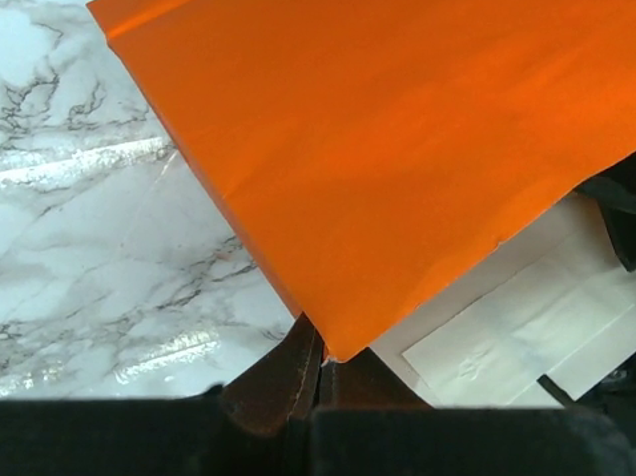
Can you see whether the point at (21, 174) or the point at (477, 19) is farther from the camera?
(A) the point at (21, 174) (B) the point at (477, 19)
(A)
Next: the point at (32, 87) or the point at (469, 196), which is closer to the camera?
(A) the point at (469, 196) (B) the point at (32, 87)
(A)
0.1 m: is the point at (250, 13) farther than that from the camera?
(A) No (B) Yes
(B)
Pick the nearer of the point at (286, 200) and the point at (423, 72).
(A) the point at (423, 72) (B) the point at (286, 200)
(B)
